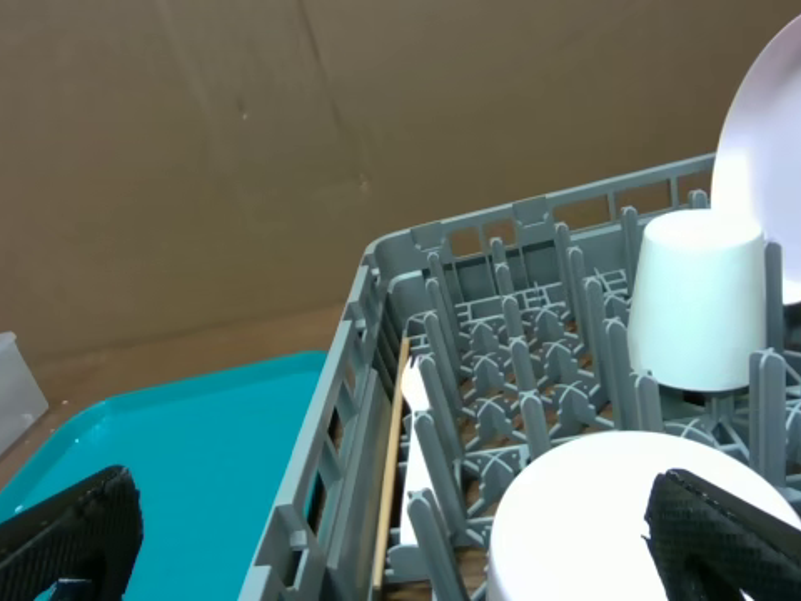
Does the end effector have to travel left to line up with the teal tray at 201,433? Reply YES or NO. YES
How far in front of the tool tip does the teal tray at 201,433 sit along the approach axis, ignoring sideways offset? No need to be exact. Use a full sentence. Projected onto the approach axis, the distance from the fingertips to the teal tray at 201,433 comes to 32 cm.
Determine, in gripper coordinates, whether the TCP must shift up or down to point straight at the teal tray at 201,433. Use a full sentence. In gripper coordinates, the vertical direction toward the teal tray at 201,433 is down.
